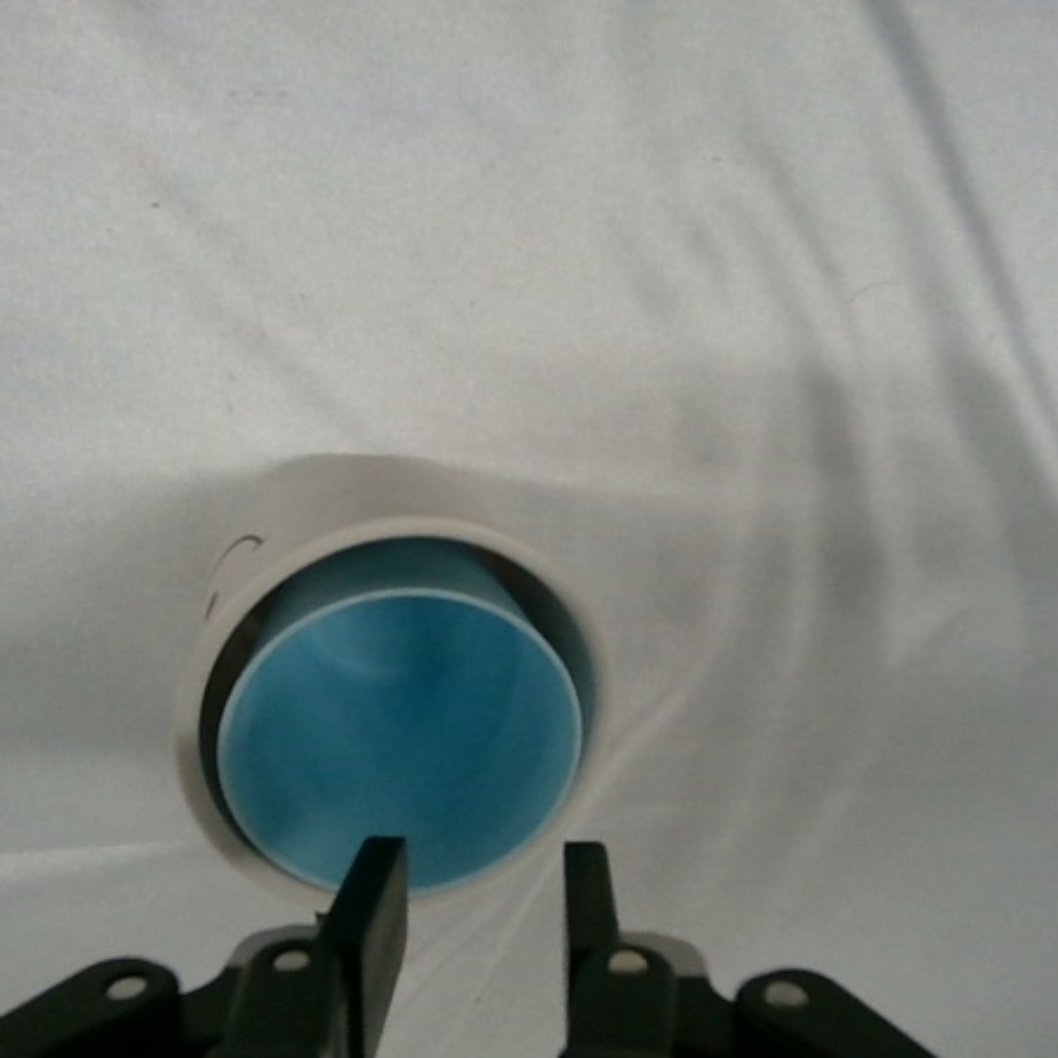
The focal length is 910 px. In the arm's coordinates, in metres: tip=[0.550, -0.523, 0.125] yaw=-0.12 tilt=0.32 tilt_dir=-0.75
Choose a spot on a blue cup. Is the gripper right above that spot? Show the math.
Blue cup: at (400, 704)
Where the gripper would land: (410, 704)
Error right in the picture ~ -0.003 m
Error up in the picture ~ -0.001 m
Picture right, in the arm's axes = (cos(yaw), sin(yaw)) = (cos(-0.12), sin(-0.12)) = (0.993, -0.120)
Picture up, in the arm's axes = (-sin(yaw), cos(yaw)) = (0.120, 0.993)
Move = error right * picture right + error up * picture up = -0.003 * (0.993, -0.120) + (-0.001) * (0.120, 0.993) = (-0.003, -0.001) m
New position = tip + move = (0.550, -0.523) + (-0.003, -0.001) = (0.547, -0.524) m
Distance to move = sqrt((-0.003)**2 + (-0.001)**2) = 0.003 m
Lined up (within 0.02 m)? 0.003 < 0.02, so yes
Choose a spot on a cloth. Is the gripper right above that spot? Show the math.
Cloth: at (849, 327)
Where the gripper would land: (410, 704)
Error right in the picture ~ 0.148 m
Error up in the picture ~ 0.098 m
Picture right, in the arm's axes = (cos(yaw), sin(yaw)) = (cos(-0.12), sin(-0.12)) = (0.993, -0.120)
Picture up, in the arm's axes = (-sin(yaw), cos(yaw)) = (0.120, 0.993)
Move = error right * picture right + error up * picture up = 0.148 * (0.993, -0.120) + 0.098 * (0.120, 0.993) = (0.159, 0.080) m
New position = tip + move = (0.550, -0.523) + (0.159, 0.080) = (0.709, -0.443) m
Distance to move = sqrt(0.159**2 + 0.080**2) = 0.178 m
Lined up (within 0.02 m)? 0.178 >= 0.02, so no
